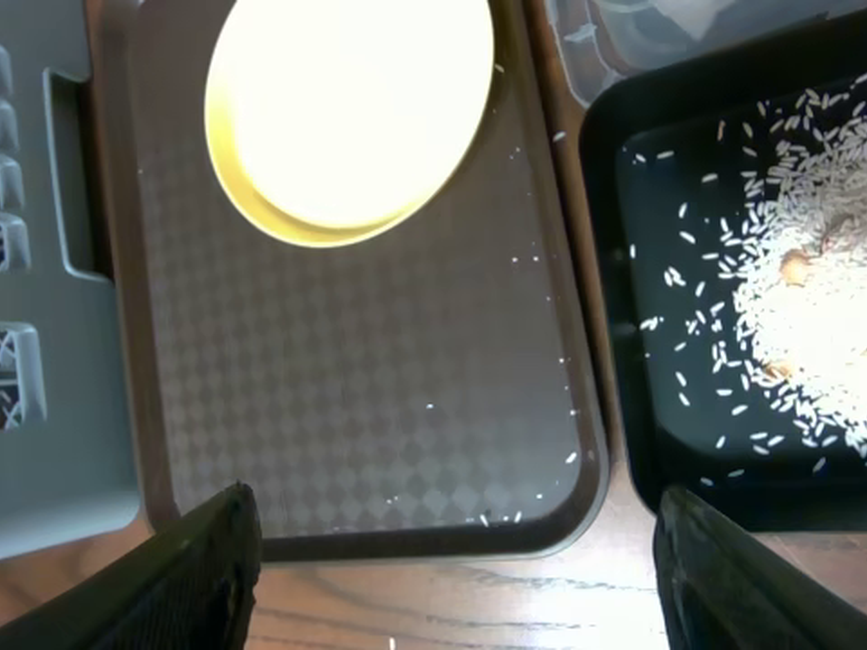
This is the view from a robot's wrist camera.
In this wrist-cam shot, is the black tray seen at [658, 114] right of the fingers? Return JSON.
Answer:
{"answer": true}
Current distance from fingertips to the brown tray seen at [360, 376] in inches? Return JSON.
Answer:
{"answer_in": 9.4}
Seen from my wrist camera, is the black tray seen at [658, 114] above or below my line, and how far in inches? Return JSON. Count up as positive.
Answer:
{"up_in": 1.9}
Can you tell how far the black tray seen at [658, 114] is from the camera in inches? Return JSON.
Answer:
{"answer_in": 10.3}
